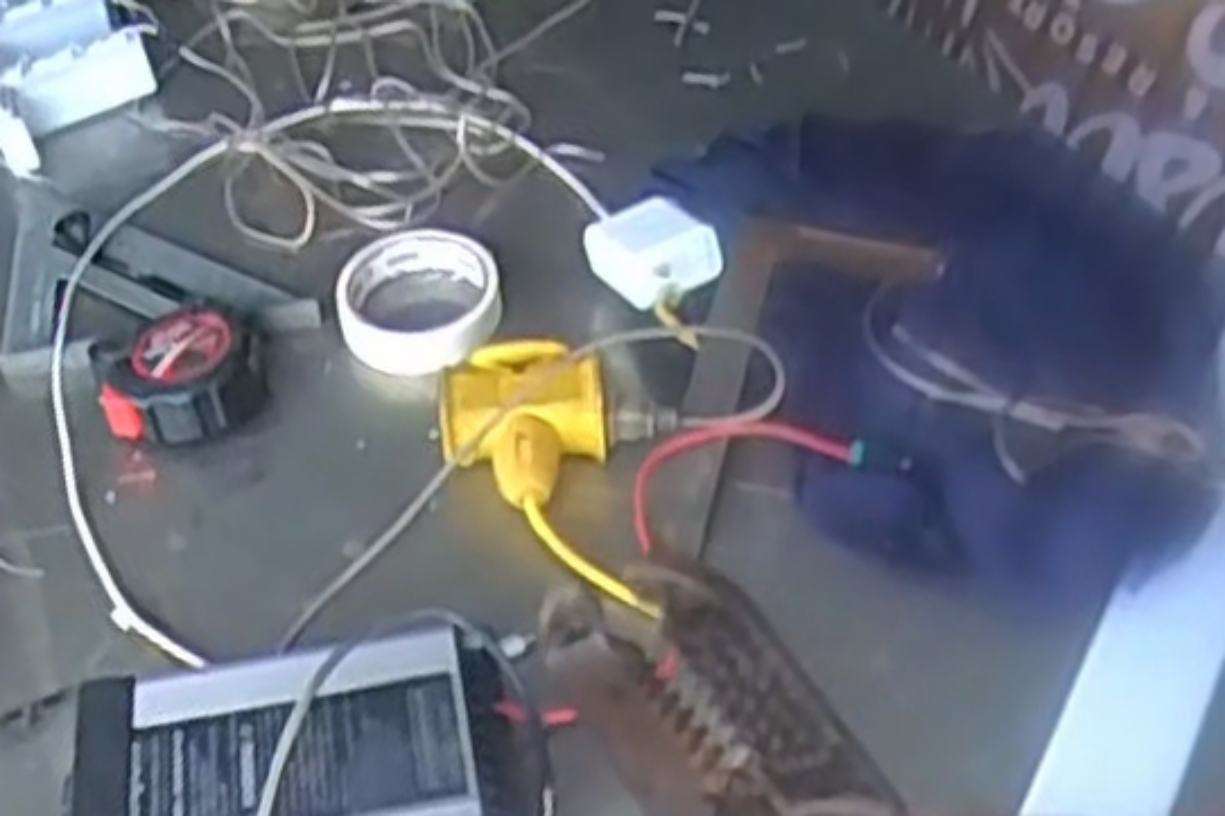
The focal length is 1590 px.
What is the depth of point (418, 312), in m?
0.883
